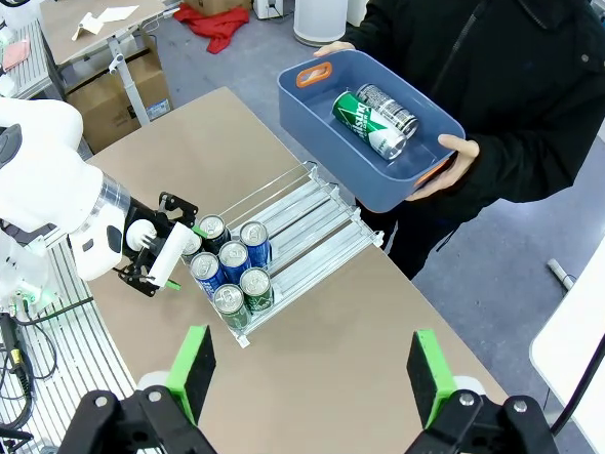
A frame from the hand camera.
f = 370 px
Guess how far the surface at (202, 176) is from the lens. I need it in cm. 89.3 cm
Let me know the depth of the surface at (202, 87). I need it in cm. 230.4 cm
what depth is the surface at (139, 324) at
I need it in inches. 28.1 in
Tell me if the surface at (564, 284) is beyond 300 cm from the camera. no
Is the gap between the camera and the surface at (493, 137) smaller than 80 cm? yes
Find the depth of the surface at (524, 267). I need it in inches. 70.3 in
